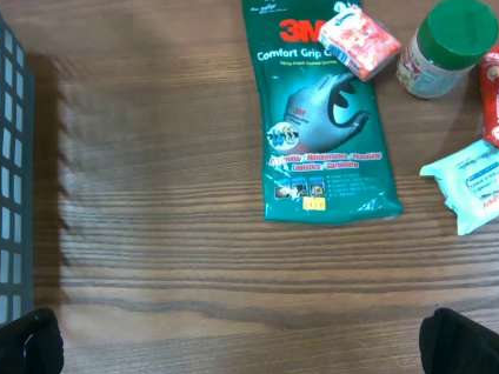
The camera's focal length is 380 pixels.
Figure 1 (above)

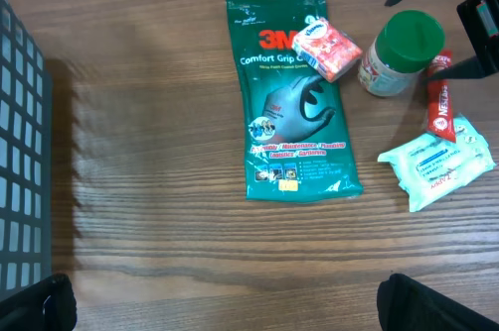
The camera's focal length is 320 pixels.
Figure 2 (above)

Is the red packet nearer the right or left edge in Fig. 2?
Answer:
right
